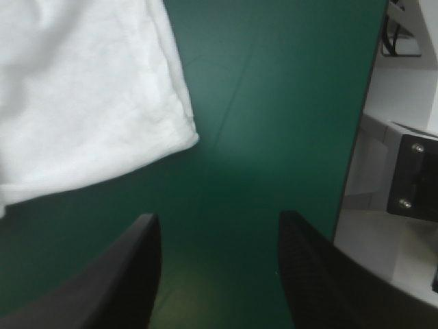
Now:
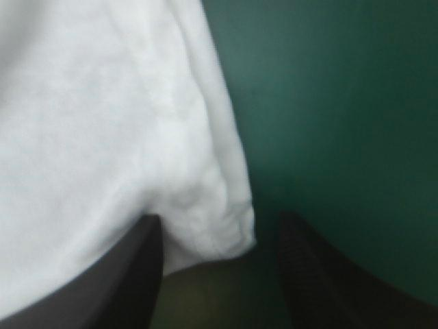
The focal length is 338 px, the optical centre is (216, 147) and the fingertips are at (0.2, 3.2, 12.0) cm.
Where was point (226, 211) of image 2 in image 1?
[183, 116]
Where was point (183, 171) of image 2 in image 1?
[157, 96]
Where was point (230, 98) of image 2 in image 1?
[181, 61]
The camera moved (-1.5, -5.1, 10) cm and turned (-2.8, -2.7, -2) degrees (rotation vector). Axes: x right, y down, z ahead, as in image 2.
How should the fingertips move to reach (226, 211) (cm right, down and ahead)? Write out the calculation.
Same point in image 1: (183, 116)
Lens distortion: small
Corrected for the turn = (183, 116) rotated by (2.8, 2.7, 2) degrees = (200, 99)
Shift in y = 99 - 211 = -112 px
Pixels from centre = 99 - 147 = -48 px
Depth = (focal length * move down - pixels from centre * move ahead) / shift = (338 * (-5.1) - (-48) * 10) / (-112) = (-1723.8 - (-480)) / (-112) = -1243.8 / (-112) = 11.1 cm
Right of the camera = (x - centre x) * depth / focal length = (226 - 216) * 11.1 / 338 = 0.3 cm
Down from the camera = (y - centre y) * depth / focal length = (211 - 147) * 11.1 / 338 = 2.1 cm
From the fingertips = (right, down, depth) - fingertips = (0.3, 2.1, 11.1) - (0.2, 3.2, 12.0) = (0.1, -1.1, -0.9) cm
If I closed now, would that point be between the fingertips? maybe
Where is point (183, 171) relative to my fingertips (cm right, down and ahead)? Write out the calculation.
Same point in image 1: (157, 96)
Lens distortion: small
Corrected for the turn = (157, 96) rotated by (2.8, 2.7, 2) degrees = (175, 78)
Shift in y = 78 - 171 = -93 px
Pixels from centre = 78 - 147 = -69 px
Depth = (focal length * move down - pixels from centre * move ahead) / shift = (338 * (-5.1) - (-69) * 10) / (-93) = (-1723.8 - (-690)) / (-93) = -1033.8 / (-93) = 11.1 cm
Right of the camera = (x - centre x) * depth / focal length = (183 - 216) * 11.1 / 338 = -1.1 cm
Down from the camera = (y - centre y) * depth / focal length = (171 - 147) * 11.1 / 338 = 0.8 cm
From the fingertips = (right, down, depth) - fingertips = (-1.1, 0.8, 11.1) - (0.2, 3.2, 12.0) = (-1.3, -2.4, -0.9) cm
If I closed now, would that point be between the fingertips? no
